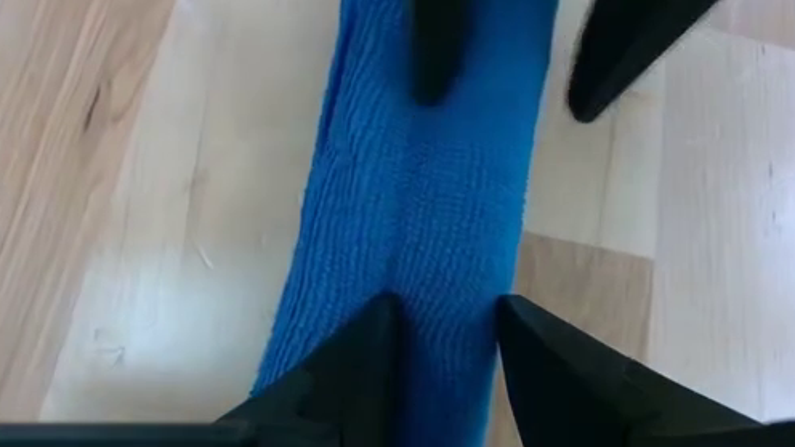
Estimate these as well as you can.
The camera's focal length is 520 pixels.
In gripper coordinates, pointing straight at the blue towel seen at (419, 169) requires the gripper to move up.
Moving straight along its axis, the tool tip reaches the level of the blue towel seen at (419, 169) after 0.5 centimeters.
